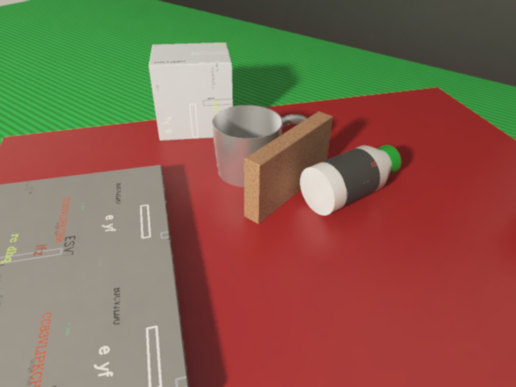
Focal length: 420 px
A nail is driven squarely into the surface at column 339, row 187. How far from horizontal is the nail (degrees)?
35°

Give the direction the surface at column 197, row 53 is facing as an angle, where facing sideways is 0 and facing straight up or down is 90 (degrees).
90°

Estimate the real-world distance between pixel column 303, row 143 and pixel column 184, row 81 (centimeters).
16.3 cm

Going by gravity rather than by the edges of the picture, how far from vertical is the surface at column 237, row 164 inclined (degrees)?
4°

